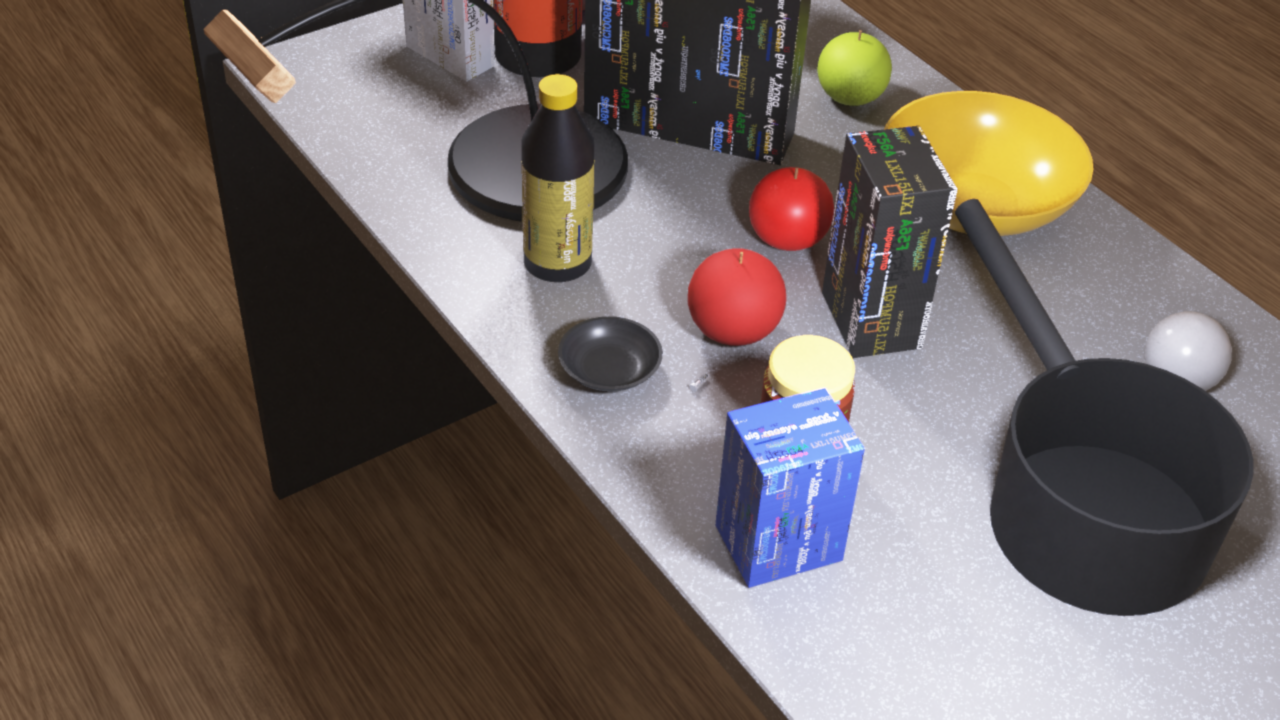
The bowl at (610, 353) nearer to the lens than the box at (787, 486)?
(A) No
(B) Yes
A
The surface at (163, 474) nearer to the lens than the bottle at (557, 185)?
(A) Yes
(B) No
B
The surface at (870, 374) nearer to the lens than the surface at (843, 461)?
(A) Yes
(B) No
B
The surface at (532, 235) nearer to the lens than the surface at (1261, 689)?
(A) No
(B) Yes
A
What's the distance to the surface at (600, 7) from the camera position?
(A) 100 centimetres
(B) 147 centimetres
B
